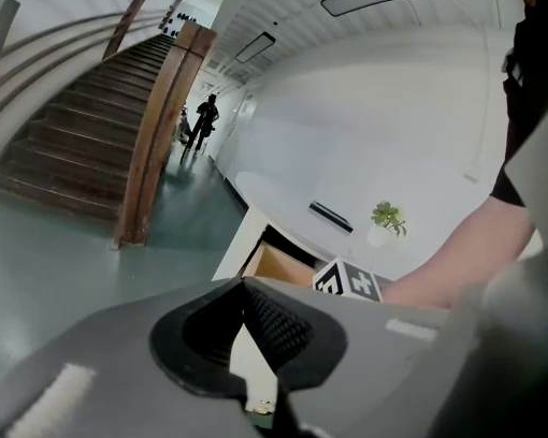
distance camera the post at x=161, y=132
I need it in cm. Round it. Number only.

59

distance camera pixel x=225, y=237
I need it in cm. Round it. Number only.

154

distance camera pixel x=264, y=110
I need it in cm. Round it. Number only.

234

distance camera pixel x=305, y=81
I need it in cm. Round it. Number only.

170

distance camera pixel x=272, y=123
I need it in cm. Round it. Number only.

212

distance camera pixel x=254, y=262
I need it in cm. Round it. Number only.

41

